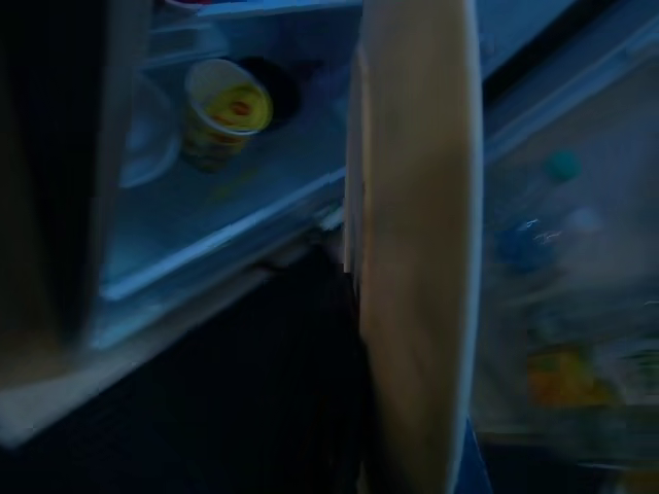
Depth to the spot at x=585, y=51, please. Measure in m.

0.414

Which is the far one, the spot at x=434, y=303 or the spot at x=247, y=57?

spot at x=247, y=57

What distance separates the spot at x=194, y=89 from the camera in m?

0.425

